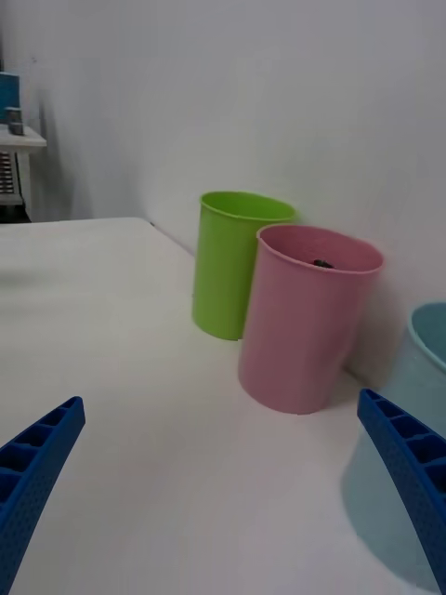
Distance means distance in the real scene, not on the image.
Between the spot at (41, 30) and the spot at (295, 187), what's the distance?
185.4 cm
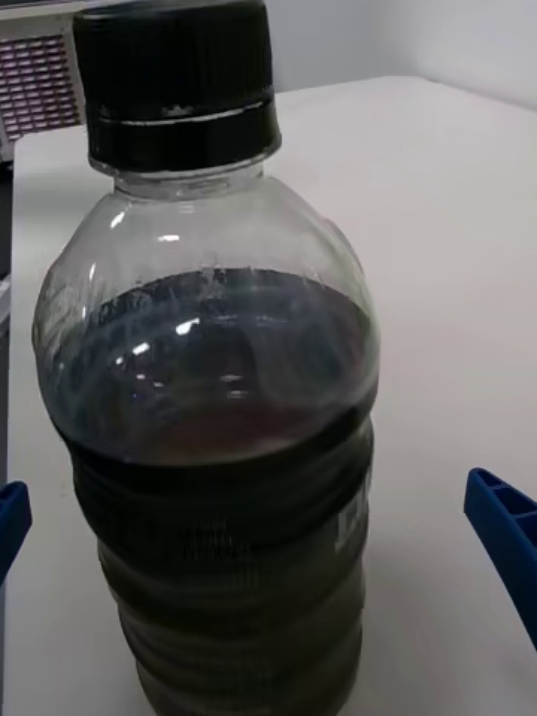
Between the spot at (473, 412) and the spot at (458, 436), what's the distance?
1.9 cm
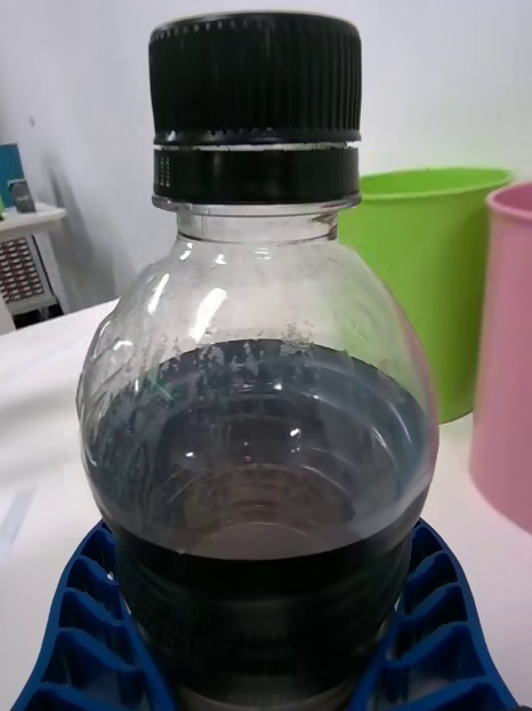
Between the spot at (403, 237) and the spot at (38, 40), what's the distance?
170.2 cm
